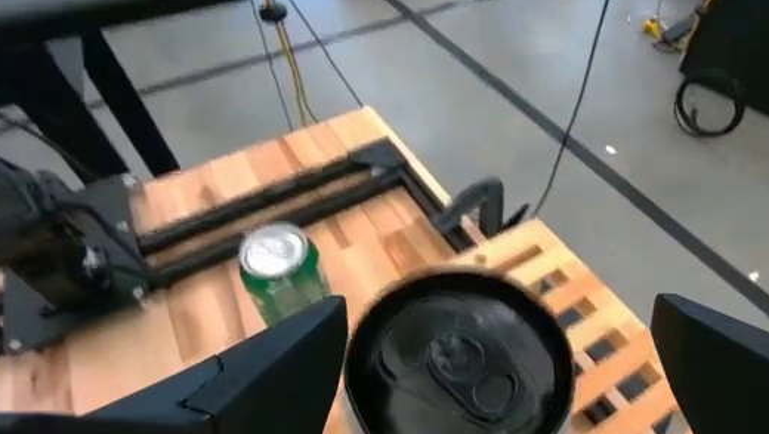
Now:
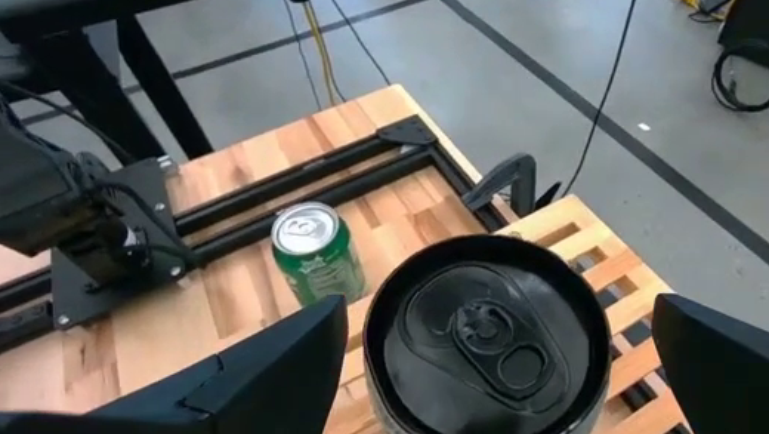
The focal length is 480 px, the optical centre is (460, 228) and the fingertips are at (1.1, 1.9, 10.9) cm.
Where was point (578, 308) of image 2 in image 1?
[543, 334]
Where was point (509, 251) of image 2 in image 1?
[477, 282]
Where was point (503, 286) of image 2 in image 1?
[473, 317]
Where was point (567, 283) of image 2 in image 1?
[531, 312]
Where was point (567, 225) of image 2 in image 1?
[531, 248]
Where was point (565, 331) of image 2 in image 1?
[532, 356]
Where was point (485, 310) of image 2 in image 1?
[457, 339]
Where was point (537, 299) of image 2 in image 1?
[505, 329]
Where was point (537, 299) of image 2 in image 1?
[505, 328]
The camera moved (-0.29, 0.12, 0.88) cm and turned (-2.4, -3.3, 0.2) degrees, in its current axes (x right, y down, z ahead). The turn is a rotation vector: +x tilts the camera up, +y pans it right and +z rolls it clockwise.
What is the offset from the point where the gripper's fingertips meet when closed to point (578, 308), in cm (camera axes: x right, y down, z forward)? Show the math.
In image 1: (543, 334)
Lens distortion: small
Without the rotation = (543, 334) rotated by (2.4, 3.3, -0.2) degrees = (571, 314)
Shift in x = 571 - 578 = -7 px, too small to triangulate
Depth ≈ 11.5 cm
Right of the camera = (x - centre x) × depth / focal length = (578 - 460) × 11.5 / 480 = 2.8 cm
Down from the camera = (y - centre y) × depth / focal length = (308 - 228) × 11.5 / 480 = 1.9 cm
Offset = (right, down, depth) - fingertips = (2.8, 1.9, 11.5) - (1.1, 1.9, 10.9) = (1.7, 0.0, 0.6) cm
If I closed now, would that point be between the fingertips? maybe
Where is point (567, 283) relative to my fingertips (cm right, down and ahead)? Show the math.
In image 1: (531, 312)
Lens distortion: small
Without the rotation = (531, 312) rotated by (2.4, 3.3, -0.2) degrees = (559, 292)
Shift in y = 292 - 283 = 9 px, too small to triangulate
Depth ≈ 11.8 cm
Right of the camera = (x - centre x) × depth / focal length = (567 - 460) × 11.8 / 480 = 2.6 cm
Down from the camera = (y - centre y) × depth / focal length = (283 - 228) × 11.8 / 480 = 1.4 cm
Offset = (right, down, depth) - fingertips = (2.6, 1.4, 11.8) - (1.1, 1.9, 10.9) = (1.5, -0.5, 0.9) cm
If I closed now, would that point be between the fingertips? maybe
